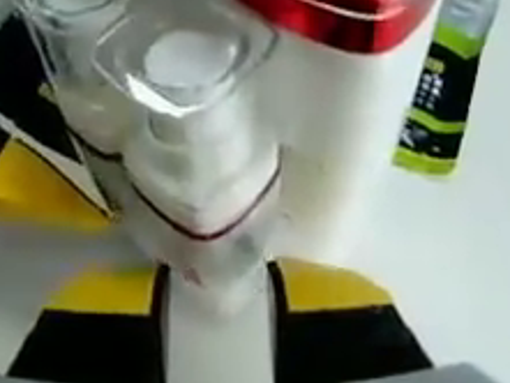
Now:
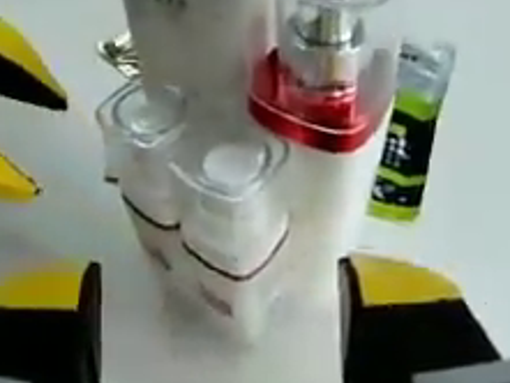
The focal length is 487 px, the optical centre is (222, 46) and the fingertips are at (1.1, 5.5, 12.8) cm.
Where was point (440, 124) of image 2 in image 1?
[482, 66]
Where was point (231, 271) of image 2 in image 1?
[192, 226]
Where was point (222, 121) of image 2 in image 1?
[186, 4]
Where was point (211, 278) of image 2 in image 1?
[167, 234]
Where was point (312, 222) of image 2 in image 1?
[319, 158]
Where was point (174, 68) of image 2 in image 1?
out of view
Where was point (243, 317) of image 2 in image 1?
[214, 289]
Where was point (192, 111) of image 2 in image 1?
out of view
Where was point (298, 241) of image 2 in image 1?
[296, 185]
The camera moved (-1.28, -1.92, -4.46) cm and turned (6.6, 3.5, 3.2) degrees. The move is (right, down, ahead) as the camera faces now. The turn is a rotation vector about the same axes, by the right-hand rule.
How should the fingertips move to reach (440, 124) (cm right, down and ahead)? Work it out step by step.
In image 1: (482, 66)
Lens distortion: too large to triangulate
Estimated depth ≈ 27.9 cm
Right of the camera ≈ 13.6 cm
Down from the camera ≈ 4.9 cm
Offset = (right, down, depth) - fingertips = (13.6, 4.9, 27.9) - (1.1, 5.5, 12.8) = (12.5, -0.6, 15.1) cm
If I closed now, would that point be between the fingertips? no
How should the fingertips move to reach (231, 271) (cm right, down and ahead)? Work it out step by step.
In image 1: (192, 226)
Lens distortion: noticeable, but triangulation still works here
Without the rotation = (192, 226) rotated by (-6.6, -3.5, -3.2) degrees = (172, 296)
Parallax in x = 172 - 231 = -59 px
Pixels from centre = 172 - 222 = -50 px
Depth = (focal length × move right - pixels from centre × move ahead) / parallax = (487 × (-1.28) - (-50) × (-4.46)) / (-59) = (-623.36 - 223) / (-59) = -846.36 / (-59) = 14.3 cm
Right of the camera ≈ 0.3 cm
Down from the camera ≈ 7.2 cm
Offset = (right, down, depth) - fingertips = (0.3, 7.2, 14.3) - (1.1, 5.5, 12.8) = (-0.8, 1.7, 1.5) cm
If I closed now, would that point be between the fingertips? no
